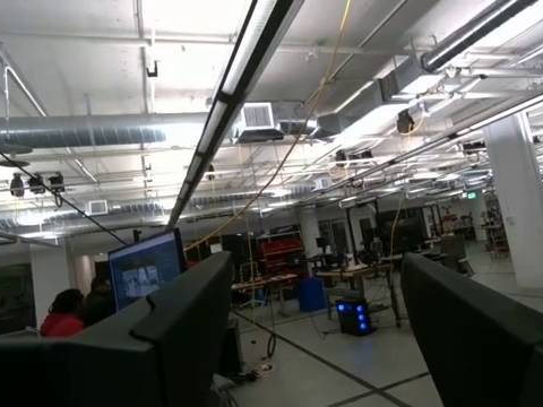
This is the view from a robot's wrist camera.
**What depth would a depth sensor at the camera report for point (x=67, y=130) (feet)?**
11.2 feet

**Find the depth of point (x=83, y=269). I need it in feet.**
17.8 feet

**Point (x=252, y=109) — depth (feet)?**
12.9 feet

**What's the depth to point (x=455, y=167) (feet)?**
19.2 feet

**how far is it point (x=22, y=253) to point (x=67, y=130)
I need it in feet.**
9.3 feet

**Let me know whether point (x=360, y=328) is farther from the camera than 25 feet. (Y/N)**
N

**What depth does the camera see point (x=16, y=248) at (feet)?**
17.3 feet

